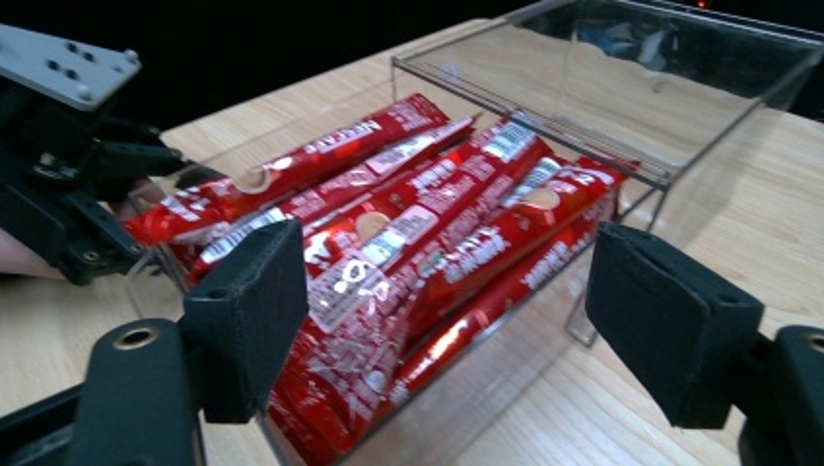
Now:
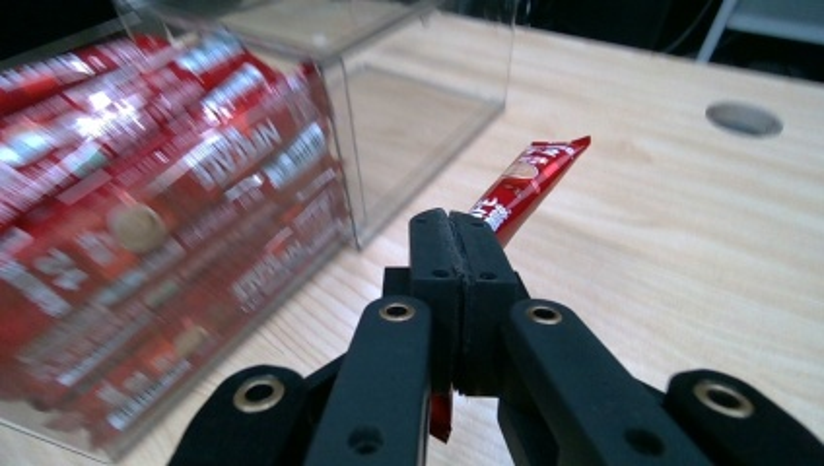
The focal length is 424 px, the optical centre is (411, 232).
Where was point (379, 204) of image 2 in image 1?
hidden
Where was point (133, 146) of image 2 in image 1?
hidden
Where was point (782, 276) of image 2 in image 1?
out of view
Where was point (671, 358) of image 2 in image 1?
out of view
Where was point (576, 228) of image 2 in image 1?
out of view
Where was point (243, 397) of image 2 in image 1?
on the gripper
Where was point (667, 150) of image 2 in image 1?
out of view
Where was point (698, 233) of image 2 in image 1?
out of view
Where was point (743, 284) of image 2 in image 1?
out of view
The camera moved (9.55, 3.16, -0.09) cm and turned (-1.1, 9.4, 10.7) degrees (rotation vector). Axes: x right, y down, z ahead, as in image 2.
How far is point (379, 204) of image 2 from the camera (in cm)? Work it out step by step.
Match in image 1: hidden, so can't triangulate
Depth by eye ≈ 23.8 cm
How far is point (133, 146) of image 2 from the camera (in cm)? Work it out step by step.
Match in image 1: hidden, so can't triangulate
Depth by eye ≈ 15.2 cm
